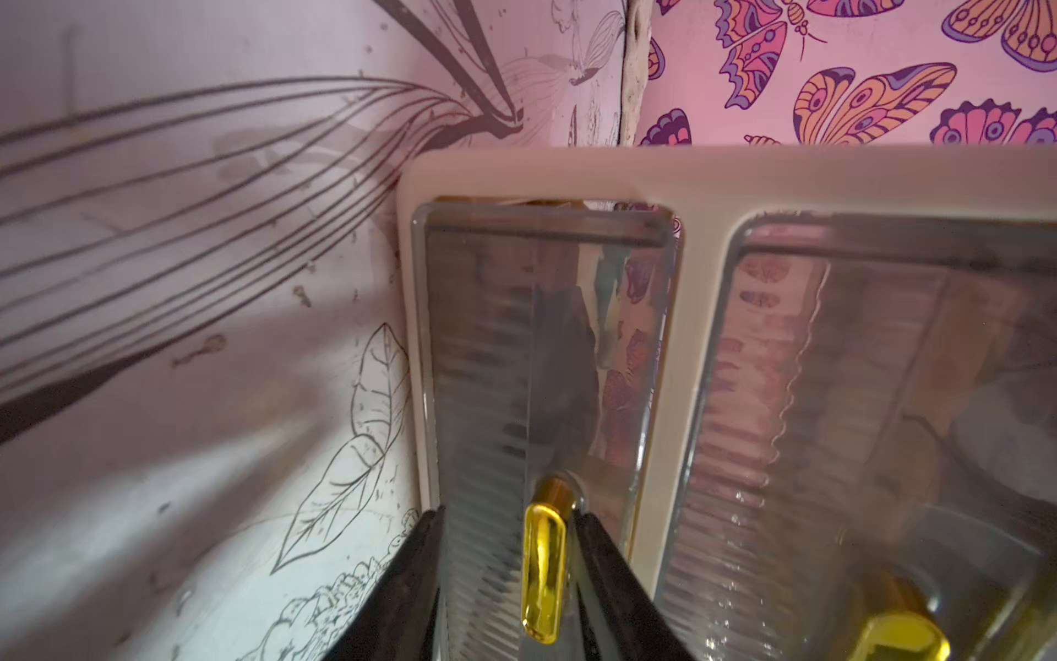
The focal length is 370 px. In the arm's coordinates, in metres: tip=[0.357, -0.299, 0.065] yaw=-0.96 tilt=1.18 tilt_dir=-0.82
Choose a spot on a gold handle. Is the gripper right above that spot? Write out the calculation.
Gold handle: at (543, 571)
Spot straight below the gripper: (351, 476)
Error right in the image ≈ 0.008 m
Error up in the image ≈ -0.019 m
Image right, in the arm's axes = (cos(yaw), sin(yaw)) = (cos(-0.96), sin(-0.96)) = (0.574, -0.819)
Image up, in the arm's axes = (-sin(yaw), cos(yaw)) = (0.819, 0.574)
Move = error right * image right + error up * image up = 0.008 * (0.574, -0.819) + (-0.019) * (0.819, 0.574) = (-0.011, -0.017) m
New position = tip + move = (0.357, -0.299) + (-0.011, -0.017) = (0.346, -0.316) m
Length of the move = sqrt((-0.011)^2 + (-0.017)^2) = 0.02025 m
Lined up (within 0.02 m)? 0.02025 >= 0.02, so no
